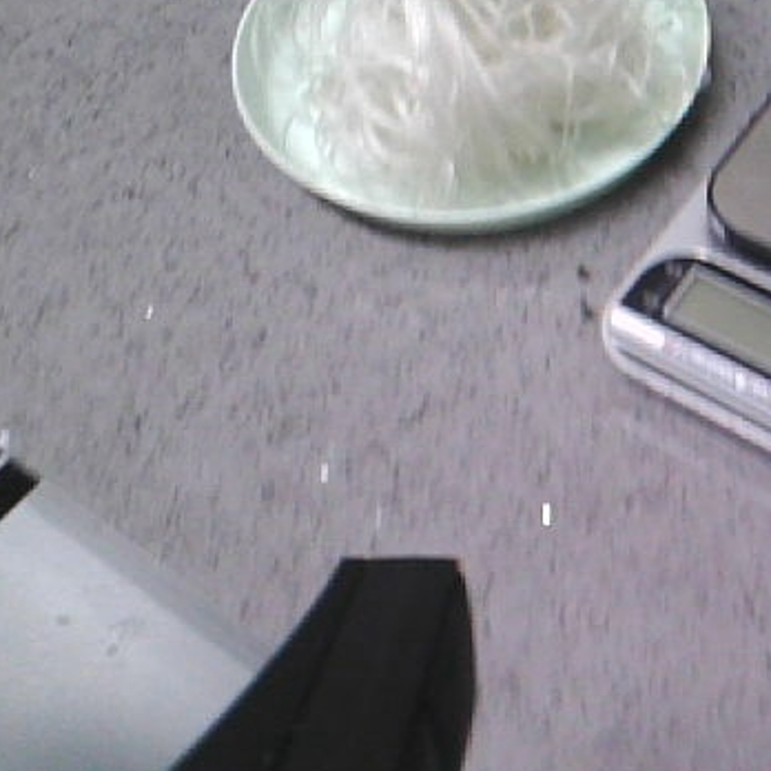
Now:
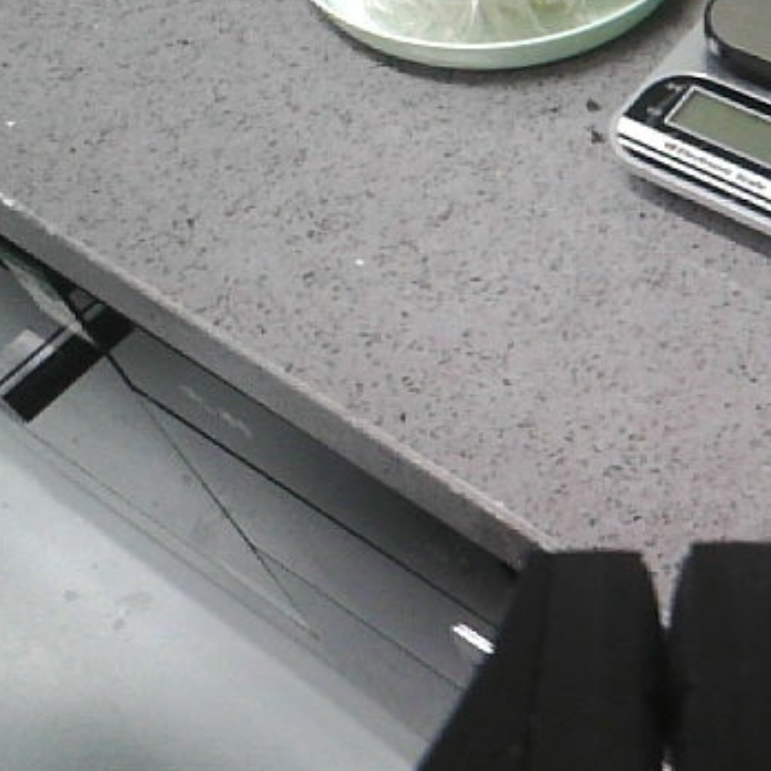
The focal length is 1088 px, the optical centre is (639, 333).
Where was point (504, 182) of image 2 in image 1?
[485, 372]
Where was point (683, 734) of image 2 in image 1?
on the gripper
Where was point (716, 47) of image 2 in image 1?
[720, 227]
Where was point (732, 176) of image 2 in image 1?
[738, 388]
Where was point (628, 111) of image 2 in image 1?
[622, 299]
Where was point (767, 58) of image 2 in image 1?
out of view
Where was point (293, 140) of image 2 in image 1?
[251, 318]
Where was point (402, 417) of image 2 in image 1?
hidden
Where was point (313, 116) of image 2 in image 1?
[274, 287]
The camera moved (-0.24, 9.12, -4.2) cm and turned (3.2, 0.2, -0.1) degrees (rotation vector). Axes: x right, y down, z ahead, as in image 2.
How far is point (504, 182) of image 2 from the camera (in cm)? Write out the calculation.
In image 1: (485, 372)
Lens distortion: small
Without the rotation = (485, 372) rotated by (-3.2, -0.2, 0.1) degrees = (480, 433)
Disparity in y = 433 - 182 = 251 px
Pixels from centre = 433 - 333 = 100 px
Depth = (focal length × move down - pixels from centre × move ahead) / disparity = (1088 × 9.12 - 100 × (-4.2)) / 251 = (9922.56 - (-420)) / 251 = 10342.56 / 251 = 41.2 cm
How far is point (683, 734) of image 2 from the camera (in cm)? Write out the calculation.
In image 1: it moves with the camera, so can't triangulate
Estimated depth ≈ 8.6 cm
